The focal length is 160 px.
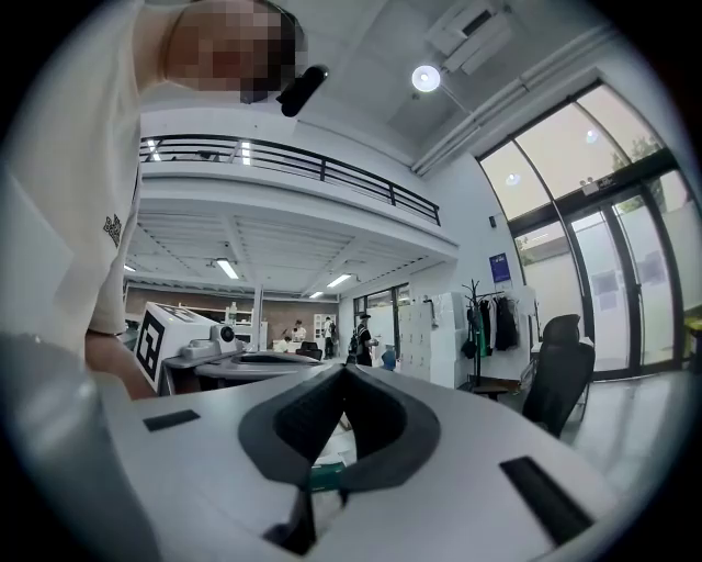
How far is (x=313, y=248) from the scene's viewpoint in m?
2.813

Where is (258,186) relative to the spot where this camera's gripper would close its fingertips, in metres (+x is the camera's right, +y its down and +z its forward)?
(-0.954, -1.044, 1.358)

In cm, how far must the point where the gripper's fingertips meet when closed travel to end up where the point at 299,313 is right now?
521.0

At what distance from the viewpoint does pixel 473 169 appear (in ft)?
7.541

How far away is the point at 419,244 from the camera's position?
229.2 cm

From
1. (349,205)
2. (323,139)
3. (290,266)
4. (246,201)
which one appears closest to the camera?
(246,201)

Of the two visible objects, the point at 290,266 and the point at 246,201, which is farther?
the point at 290,266

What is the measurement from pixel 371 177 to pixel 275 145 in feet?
4.842

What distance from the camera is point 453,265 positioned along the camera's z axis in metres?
2.715

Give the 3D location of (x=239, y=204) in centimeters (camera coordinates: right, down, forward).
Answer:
(-110.4, -76.0, 139.0)

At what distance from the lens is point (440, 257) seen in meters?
2.649

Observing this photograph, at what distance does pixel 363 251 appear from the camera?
9.803 feet

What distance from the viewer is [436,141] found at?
259.1 centimetres

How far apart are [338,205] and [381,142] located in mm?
2049

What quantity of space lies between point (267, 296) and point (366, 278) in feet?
10.198

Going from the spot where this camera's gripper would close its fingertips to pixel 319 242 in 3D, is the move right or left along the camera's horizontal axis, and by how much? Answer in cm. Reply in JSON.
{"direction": "left", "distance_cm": 48.6}

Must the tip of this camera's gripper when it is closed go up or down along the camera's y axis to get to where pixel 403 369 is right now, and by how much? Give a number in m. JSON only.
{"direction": "down", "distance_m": 1.833}

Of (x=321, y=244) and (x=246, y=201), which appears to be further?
(x=321, y=244)

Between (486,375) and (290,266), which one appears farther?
(290,266)

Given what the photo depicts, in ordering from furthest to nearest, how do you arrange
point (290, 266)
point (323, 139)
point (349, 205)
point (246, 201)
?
1. point (290, 266)
2. point (323, 139)
3. point (349, 205)
4. point (246, 201)

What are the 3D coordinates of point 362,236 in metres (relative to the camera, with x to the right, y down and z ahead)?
(0.158, -0.576, 2.109)

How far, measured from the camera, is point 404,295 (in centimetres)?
380.4

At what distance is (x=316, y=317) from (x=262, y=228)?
135.53 inches

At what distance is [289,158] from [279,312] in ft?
13.649

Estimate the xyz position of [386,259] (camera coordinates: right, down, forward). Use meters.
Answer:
(0.742, -0.435, 3.325)

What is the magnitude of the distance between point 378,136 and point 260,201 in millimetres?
2680

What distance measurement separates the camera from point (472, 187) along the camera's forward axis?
2.349m
